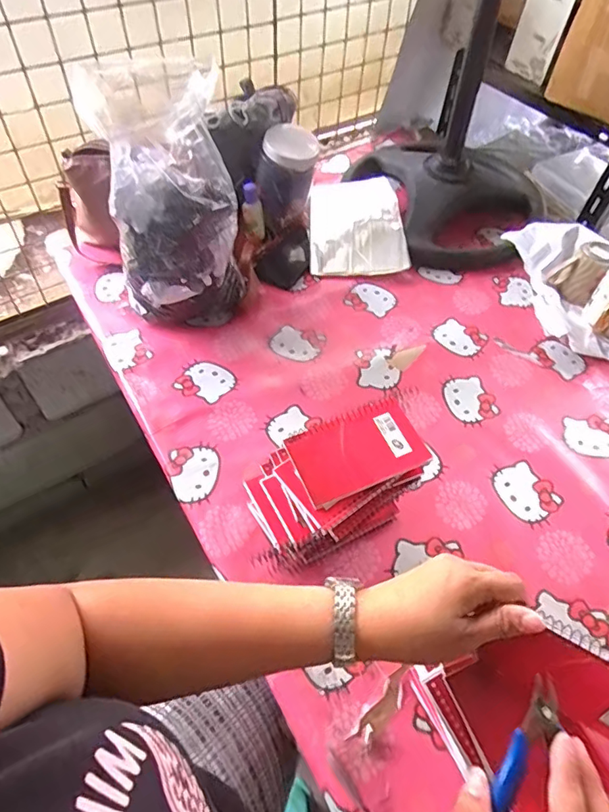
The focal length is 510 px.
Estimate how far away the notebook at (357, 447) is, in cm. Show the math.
Edges: (300, 477), (414, 428)
True span ≈ 12.7 cm
Span in the image = √((414 − 300)² + (477 − 428)²) = 124 px
Distance from the camera = focal length × true span / span in the image = 510 × 12.7 / 124 = 52.2 cm
